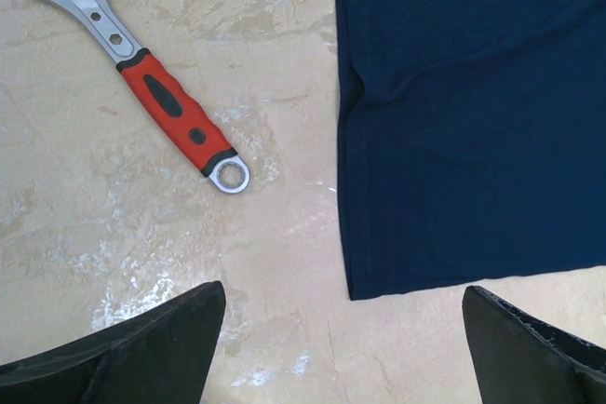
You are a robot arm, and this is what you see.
[request] how long is the thing, the orange-red handle at [178, 114]
Give it in inches. Leave out the unit.
[reply] 4.1
[request] Edge to edge, how wide is the orange-red handle at [178, 114] in inches? Leave out the unit.
[reply] 1.3
[request] The garment at [545, 123] is how far from the orange-red handle at [178, 114] in inches? Leave out the unit.
[reply] 14.3
[request] Which is nearest the camera out of the orange-red handle at [178, 114] and the garment at [545, 123]?
[reply] orange-red handle
